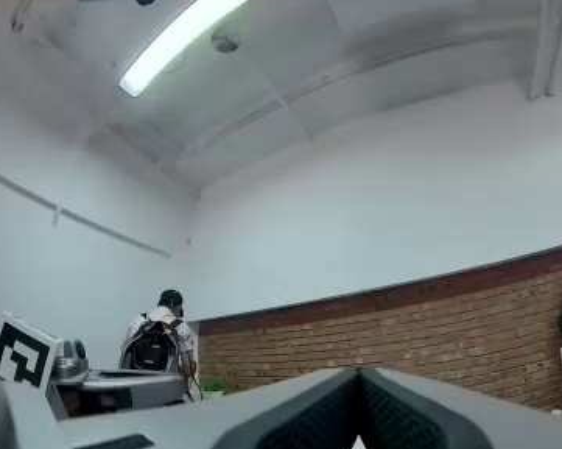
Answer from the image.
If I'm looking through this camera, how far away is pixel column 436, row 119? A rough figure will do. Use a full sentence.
From the viewpoint of this photo, pixel column 436, row 119 is 1.6m away.
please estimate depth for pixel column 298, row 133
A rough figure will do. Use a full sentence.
Pixel column 298, row 133 lies at roughly 2.4m from the camera.
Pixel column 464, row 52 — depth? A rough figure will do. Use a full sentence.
The distance from the camera to pixel column 464, row 52 is 1.3m.
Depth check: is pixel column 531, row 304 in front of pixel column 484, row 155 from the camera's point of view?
Yes.
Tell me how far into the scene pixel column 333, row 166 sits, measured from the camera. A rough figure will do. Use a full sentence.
Relative to the camera, pixel column 333, row 166 sits at a depth of 2.0m.
